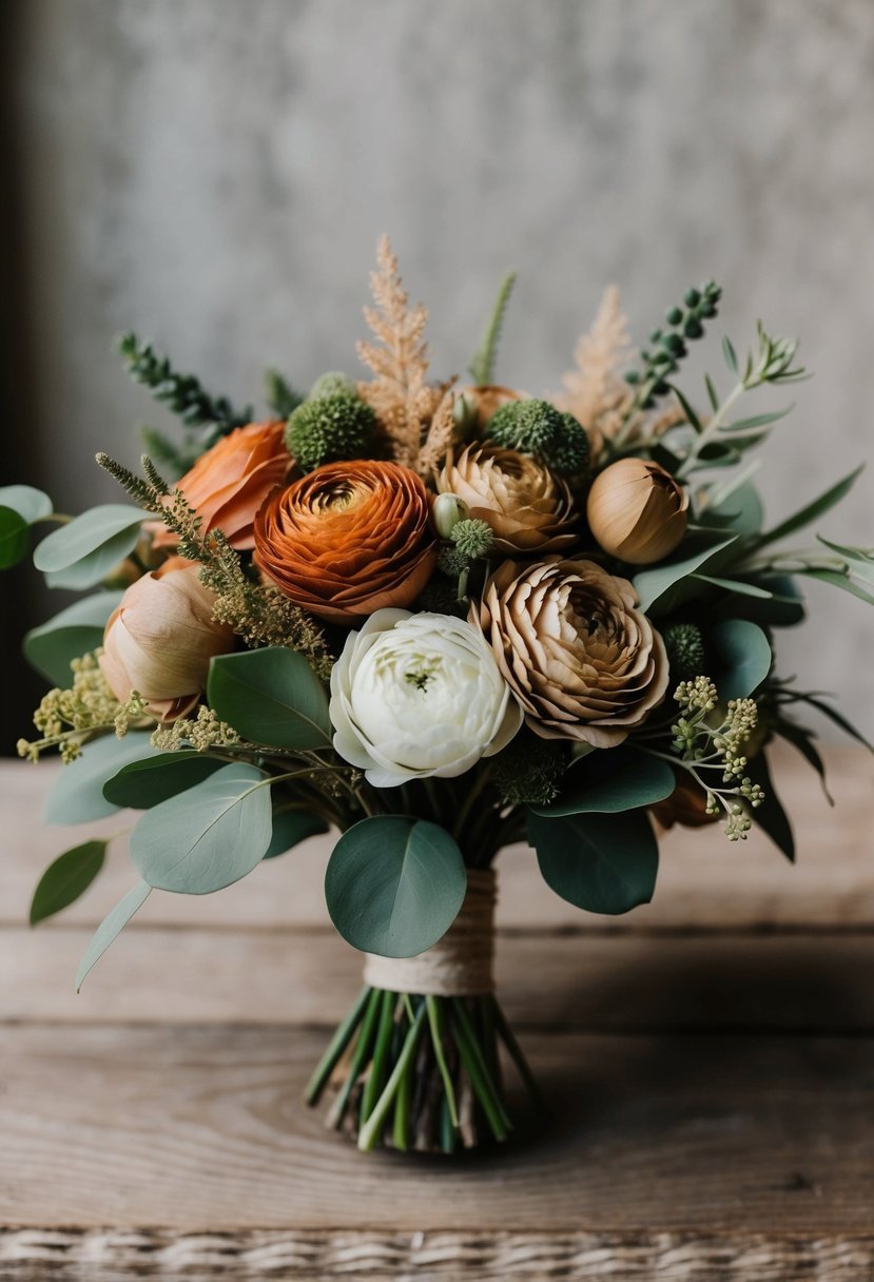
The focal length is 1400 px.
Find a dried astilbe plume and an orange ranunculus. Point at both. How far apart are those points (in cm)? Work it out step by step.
Dried astilbe plume: pixel (396, 362), depth ≈ 49.1 cm
Orange ranunculus: pixel (349, 539), depth ≈ 44.3 cm
Difference across the image ≈ 6.7 cm
Depth difference = 49.1 - 44.3 = 4.8 cm
Total distance = √(difference across the image² + depth difference²) = √(6.7² + 4.8²) = 8.2 cm
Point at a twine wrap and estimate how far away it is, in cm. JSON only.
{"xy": [449, 953], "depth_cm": 52.4}
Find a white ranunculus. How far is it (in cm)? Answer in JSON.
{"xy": [418, 698], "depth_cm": 43.1}
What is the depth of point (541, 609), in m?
0.448
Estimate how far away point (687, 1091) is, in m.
0.578
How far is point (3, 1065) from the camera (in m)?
0.593
